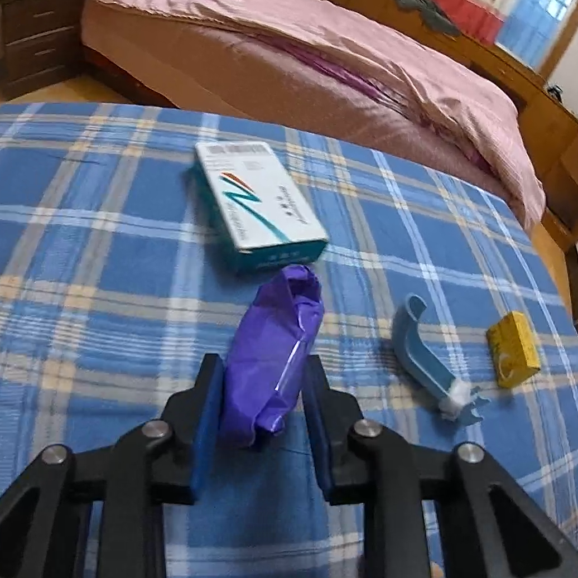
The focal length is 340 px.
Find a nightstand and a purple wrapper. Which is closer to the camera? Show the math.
Nightstand: at (35, 27), depth ≈ 91.2 cm
Purple wrapper: at (277, 330), depth ≈ 12.4 cm
Depths: 12.4 < 91.2
Closer to the camera: purple wrapper
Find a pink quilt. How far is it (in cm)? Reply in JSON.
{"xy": [444, 92], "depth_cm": 65.9}
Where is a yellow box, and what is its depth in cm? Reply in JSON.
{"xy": [516, 360], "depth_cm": 16.0}
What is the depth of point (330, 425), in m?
0.080
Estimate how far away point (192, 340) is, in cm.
13.9
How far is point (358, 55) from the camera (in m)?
0.717
